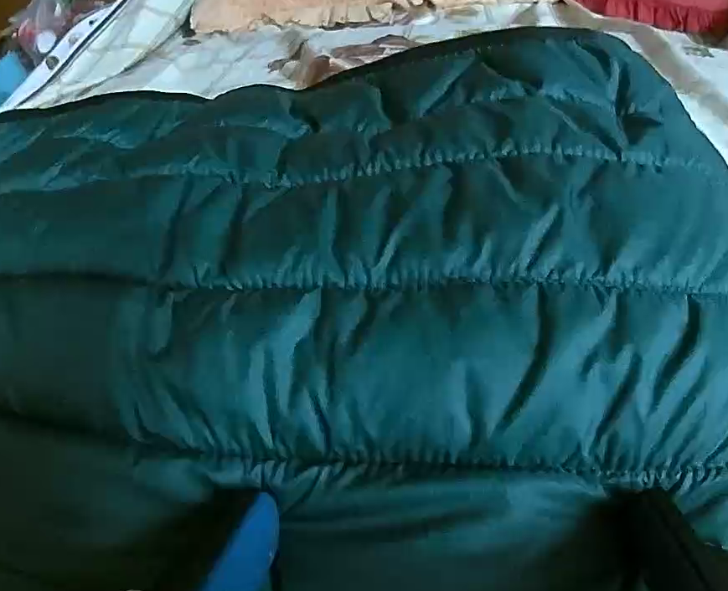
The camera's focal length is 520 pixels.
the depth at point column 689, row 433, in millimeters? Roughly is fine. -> 95 mm.
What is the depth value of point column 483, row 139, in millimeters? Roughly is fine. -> 147 mm.
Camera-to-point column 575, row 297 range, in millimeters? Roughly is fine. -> 111 mm.
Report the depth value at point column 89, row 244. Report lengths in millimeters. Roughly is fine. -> 145 mm.
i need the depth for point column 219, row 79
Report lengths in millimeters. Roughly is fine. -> 503 mm.
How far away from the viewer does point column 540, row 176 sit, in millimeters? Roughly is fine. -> 132 mm.
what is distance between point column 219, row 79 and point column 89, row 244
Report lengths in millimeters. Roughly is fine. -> 422 mm.
